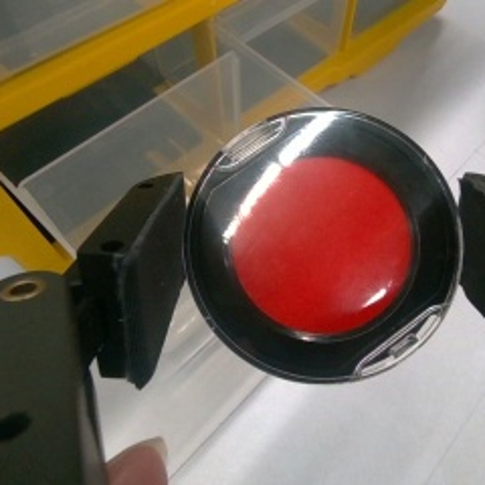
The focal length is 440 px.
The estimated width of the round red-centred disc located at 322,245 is 37 mm.
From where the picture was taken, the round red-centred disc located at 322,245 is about 90 mm away.
